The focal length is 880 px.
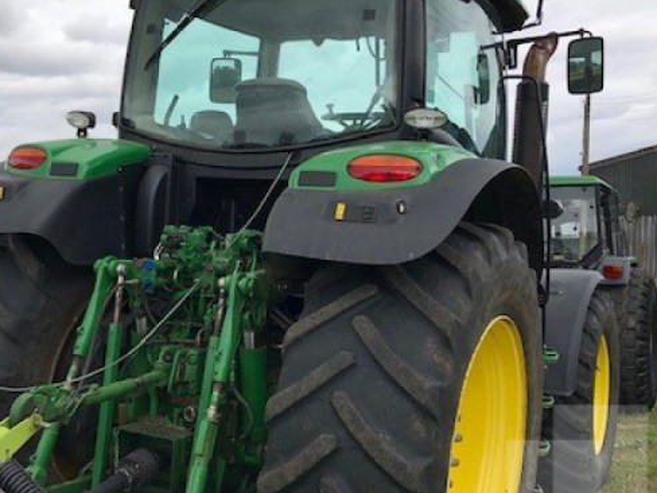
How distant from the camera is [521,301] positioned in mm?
3103

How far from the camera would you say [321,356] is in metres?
2.48

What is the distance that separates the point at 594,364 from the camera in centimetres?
510

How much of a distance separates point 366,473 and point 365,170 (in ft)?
2.97

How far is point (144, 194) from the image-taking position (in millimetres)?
3554

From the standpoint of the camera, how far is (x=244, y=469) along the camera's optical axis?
3071 mm

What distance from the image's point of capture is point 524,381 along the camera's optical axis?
11.0 ft

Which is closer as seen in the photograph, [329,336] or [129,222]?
[329,336]

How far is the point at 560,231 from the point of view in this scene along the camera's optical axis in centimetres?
981

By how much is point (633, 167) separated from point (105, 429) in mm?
28277

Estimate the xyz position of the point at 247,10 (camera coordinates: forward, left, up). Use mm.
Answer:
(3658, 339, 978)

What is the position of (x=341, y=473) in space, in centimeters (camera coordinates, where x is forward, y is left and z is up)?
(235, -3, -61)

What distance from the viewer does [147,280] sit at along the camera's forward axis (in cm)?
308

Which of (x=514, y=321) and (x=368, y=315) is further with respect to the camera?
(x=514, y=321)

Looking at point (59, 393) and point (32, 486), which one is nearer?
point (32, 486)

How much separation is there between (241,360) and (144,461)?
46 cm

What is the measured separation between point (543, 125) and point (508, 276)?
1.47 metres

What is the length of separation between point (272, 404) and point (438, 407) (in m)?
0.46

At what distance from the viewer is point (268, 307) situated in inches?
123

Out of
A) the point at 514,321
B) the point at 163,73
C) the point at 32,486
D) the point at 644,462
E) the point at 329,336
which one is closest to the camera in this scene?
the point at 32,486

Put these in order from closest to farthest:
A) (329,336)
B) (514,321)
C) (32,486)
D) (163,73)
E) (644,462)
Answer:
1. (32,486)
2. (329,336)
3. (514,321)
4. (163,73)
5. (644,462)

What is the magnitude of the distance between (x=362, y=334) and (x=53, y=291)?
1.42 meters

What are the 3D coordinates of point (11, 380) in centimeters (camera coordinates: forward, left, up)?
(312, 115, -49)
